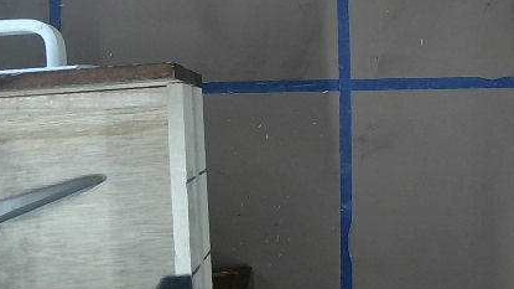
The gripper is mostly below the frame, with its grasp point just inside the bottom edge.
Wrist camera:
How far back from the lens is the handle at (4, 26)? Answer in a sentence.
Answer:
Its depth is about 43.5 centimetres.
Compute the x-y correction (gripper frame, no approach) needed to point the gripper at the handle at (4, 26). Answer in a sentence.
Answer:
Go 25.5 centimetres to the left and 6.8 centimetres up.
